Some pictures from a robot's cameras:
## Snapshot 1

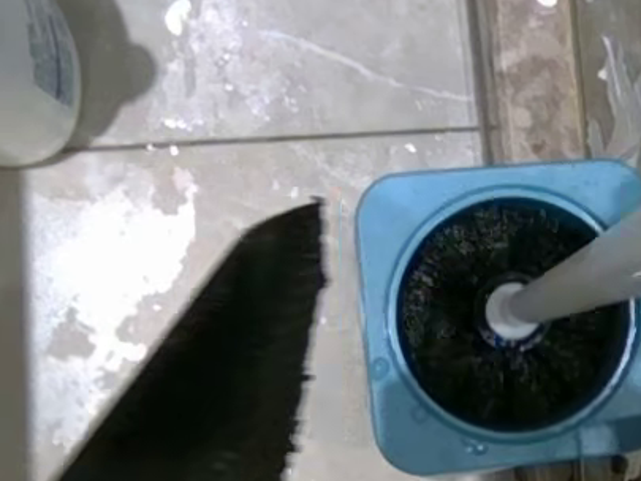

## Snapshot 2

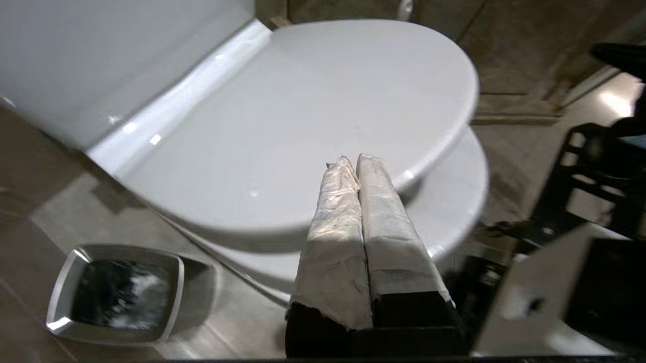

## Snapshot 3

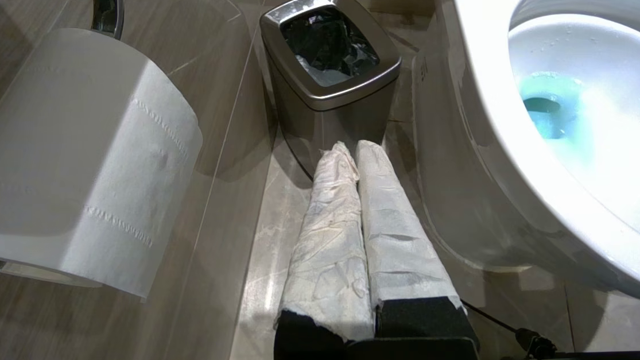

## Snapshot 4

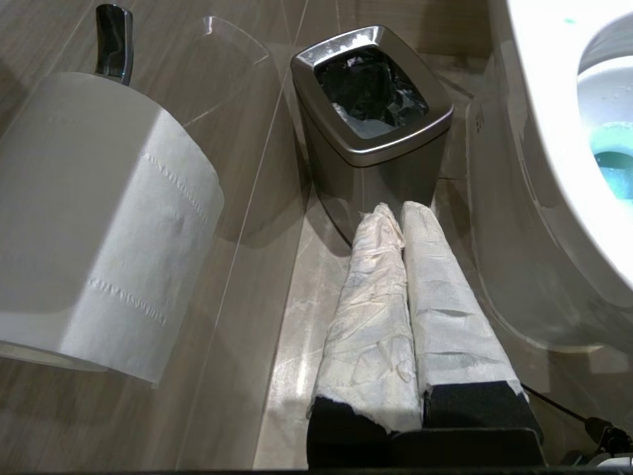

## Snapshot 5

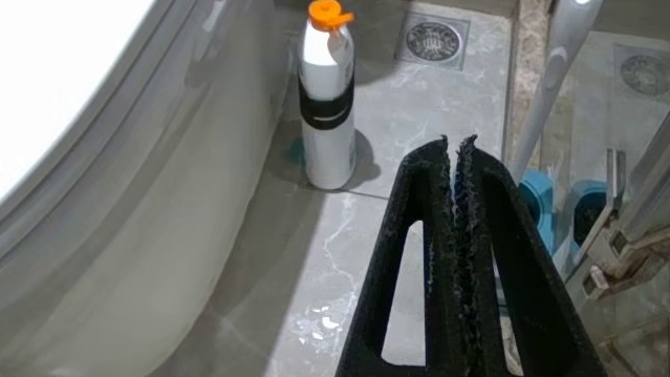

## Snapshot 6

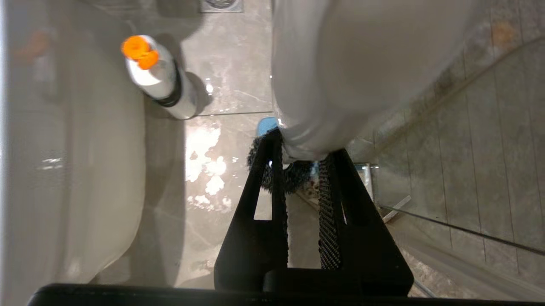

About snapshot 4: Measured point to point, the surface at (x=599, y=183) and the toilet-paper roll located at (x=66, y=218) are 39.6 cm apart.
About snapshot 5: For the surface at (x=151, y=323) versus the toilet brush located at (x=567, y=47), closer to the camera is the toilet brush located at (x=567, y=47).
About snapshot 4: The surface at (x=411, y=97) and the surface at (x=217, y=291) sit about 39.2 cm from each other.
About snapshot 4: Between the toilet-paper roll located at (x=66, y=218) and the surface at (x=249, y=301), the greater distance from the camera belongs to the surface at (x=249, y=301).
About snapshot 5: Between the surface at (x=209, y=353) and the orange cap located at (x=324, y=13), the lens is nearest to the orange cap located at (x=324, y=13).
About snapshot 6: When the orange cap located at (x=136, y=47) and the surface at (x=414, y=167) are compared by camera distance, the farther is the surface at (x=414, y=167).
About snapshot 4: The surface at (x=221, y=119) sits 44.2 cm from the camera.
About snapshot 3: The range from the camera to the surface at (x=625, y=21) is 52.0 cm.
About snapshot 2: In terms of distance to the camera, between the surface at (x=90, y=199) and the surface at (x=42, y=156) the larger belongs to the surface at (x=90, y=199).
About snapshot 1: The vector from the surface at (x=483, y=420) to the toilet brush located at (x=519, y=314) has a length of 3.8 cm.
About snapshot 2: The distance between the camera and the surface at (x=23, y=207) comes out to 87.7 cm.
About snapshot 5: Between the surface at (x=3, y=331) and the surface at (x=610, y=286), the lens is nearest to the surface at (x=3, y=331).
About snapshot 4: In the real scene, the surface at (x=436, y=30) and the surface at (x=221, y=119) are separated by 74.6 cm, point to point.
